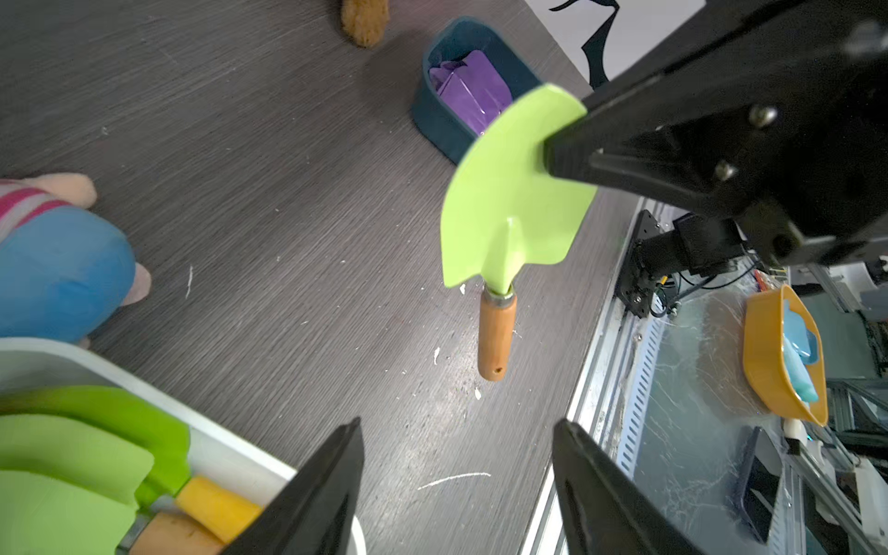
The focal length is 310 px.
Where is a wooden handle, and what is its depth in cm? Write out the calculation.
Pixel: (497, 307)
Edge pixels: (478, 332), (512, 335)
Apparent span = √((512 - 478)² + (335 - 332)²) = 34 px
Physical span ≈ 2.0 cm
Depth = focal length · physical span / apparent span = 310 · 2.0 / 34 = 18.2 cm
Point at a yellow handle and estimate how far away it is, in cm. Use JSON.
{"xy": [217, 507], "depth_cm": 18.6}
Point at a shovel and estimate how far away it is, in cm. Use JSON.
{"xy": [513, 212], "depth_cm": 13.2}
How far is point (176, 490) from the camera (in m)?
0.19
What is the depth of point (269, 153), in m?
0.29
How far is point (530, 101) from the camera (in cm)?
9.7
